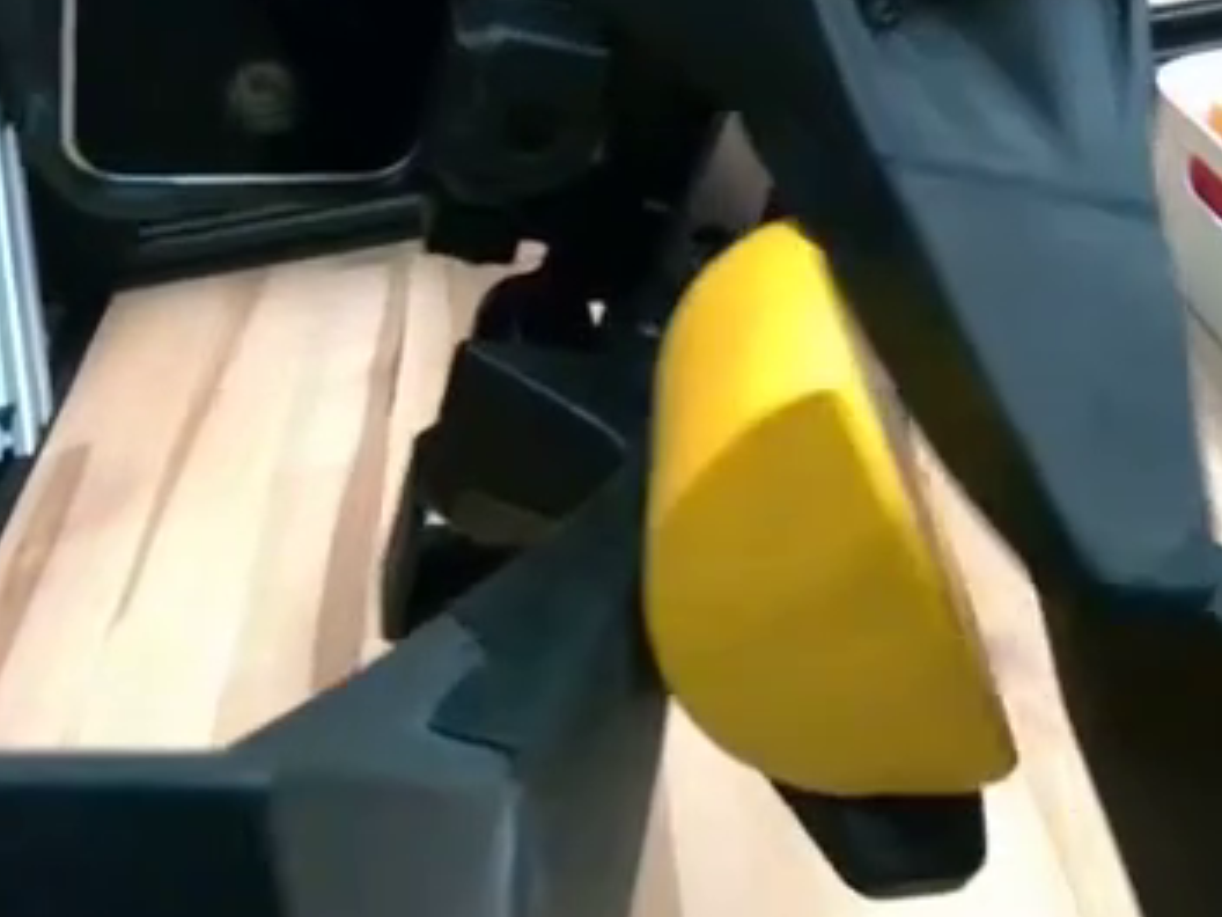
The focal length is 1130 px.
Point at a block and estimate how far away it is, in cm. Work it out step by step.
Pixel: (796, 512)
Endpoints: (643, 604), (915, 489)
Span in pixels = sqrt((915 - 643)**2 + (604 - 489)**2) = 295 px
Real span ~ 2.1 cm
Distance = focal length * real span / span in pixels = 1130 * 2.1 / 295 = 8.0 cm
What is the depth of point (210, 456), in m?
0.433
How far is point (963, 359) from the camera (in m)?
0.080
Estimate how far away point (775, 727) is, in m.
0.084
